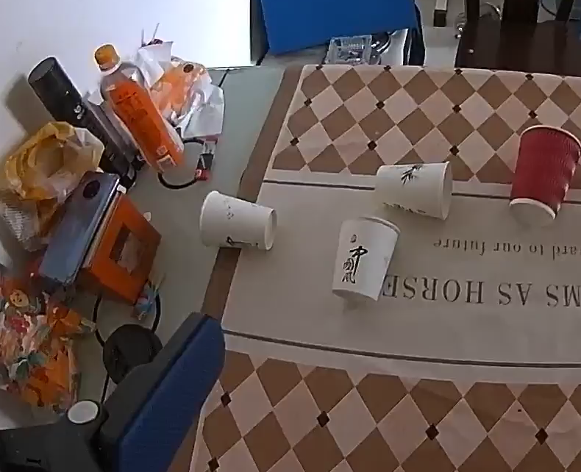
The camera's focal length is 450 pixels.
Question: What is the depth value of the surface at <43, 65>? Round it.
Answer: It's 53 centimeters away.

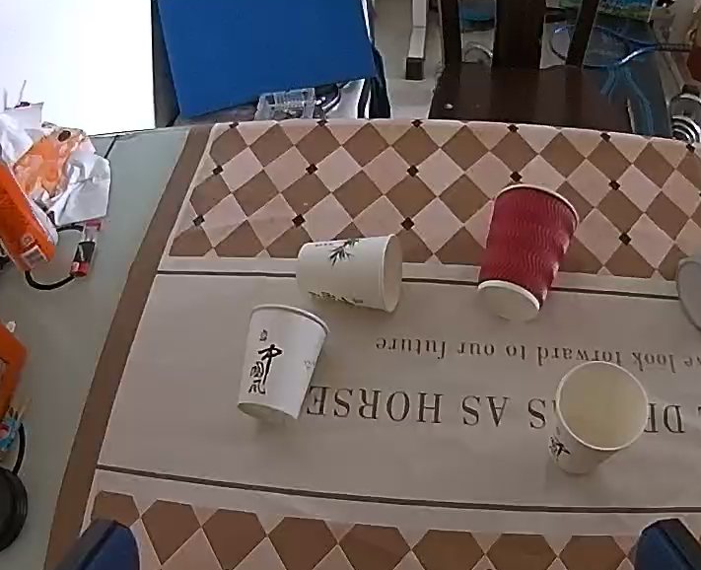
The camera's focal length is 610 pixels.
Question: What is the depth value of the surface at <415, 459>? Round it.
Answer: It's 50 centimeters away.

